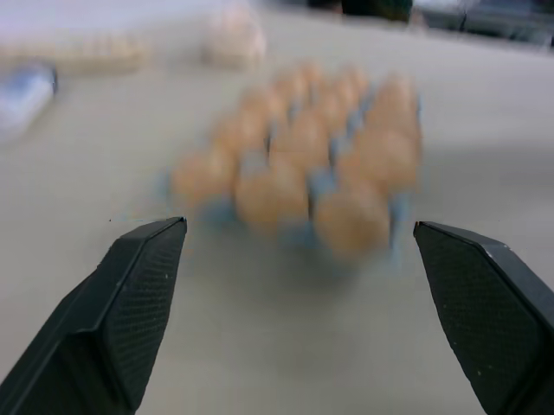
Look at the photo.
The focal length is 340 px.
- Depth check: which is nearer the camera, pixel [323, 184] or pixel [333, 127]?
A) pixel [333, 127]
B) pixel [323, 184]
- B
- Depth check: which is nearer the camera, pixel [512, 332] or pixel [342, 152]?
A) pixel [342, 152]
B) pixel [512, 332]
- B
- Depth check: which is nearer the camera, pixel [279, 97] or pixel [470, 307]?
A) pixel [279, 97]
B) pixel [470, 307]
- B
